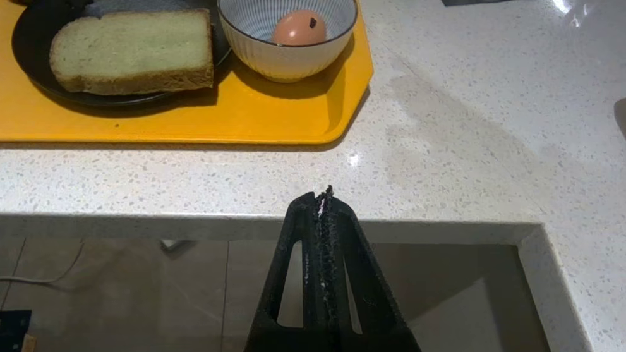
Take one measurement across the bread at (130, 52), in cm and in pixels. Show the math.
Actual size ≈ 13.5 cm
Edges: (49, 57), (211, 49)
Size in pixels = √((211 - 49)² + (57 - 49)²) = 162 px
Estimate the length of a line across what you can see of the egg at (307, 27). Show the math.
Actual size ≈ 4.3 cm
Edges: (275, 27), (325, 27)
Size in pixels = 325 - 275 = 50 px
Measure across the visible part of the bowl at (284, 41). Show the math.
Actual size ≈ 9.7 cm
Edges: (228, 41), (348, 41)
Size in pixels = 348 - 228 = 120 px
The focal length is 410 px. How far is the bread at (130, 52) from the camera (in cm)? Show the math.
Depth = focal length × actual size / size in pixels = 410 × 13.5 / 162 = 34.2 cm
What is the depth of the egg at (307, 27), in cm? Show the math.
Depth = focal length × actual size / size in pixels = 410 × 4.3 / 50 = 35.3 cm
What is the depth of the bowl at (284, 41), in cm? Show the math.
Depth = focal length × actual size / size in pixels = 410 × 9.7 / 120 = 33.1 cm
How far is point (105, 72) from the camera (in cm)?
32.8
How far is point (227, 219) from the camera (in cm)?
30.9
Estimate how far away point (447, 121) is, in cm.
36.9
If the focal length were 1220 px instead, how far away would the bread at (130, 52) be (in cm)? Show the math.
Depth = focal length × actual size / size in pixels = 1220 × 13.5 / 162 = 101.7 cm
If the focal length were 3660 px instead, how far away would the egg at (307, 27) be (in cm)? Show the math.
Depth = focal length × actual size / size in pixels = 3660 × 4.3 / 50 = 314.8 cm
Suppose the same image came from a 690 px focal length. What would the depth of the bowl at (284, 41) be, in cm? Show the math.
Depth = focal length × actual size / size in pixels = 690 × 9.7 / 120 = 55.8 cm
